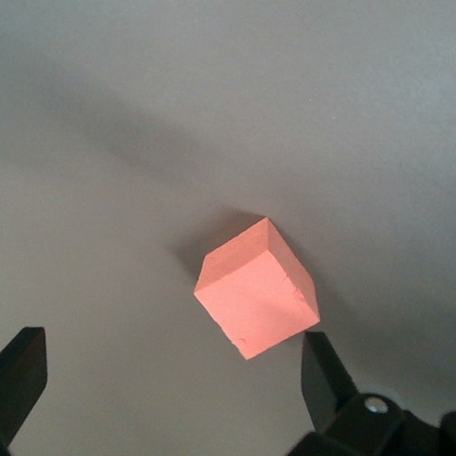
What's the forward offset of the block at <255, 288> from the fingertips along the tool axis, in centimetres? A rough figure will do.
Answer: 11 cm
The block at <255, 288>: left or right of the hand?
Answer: Right
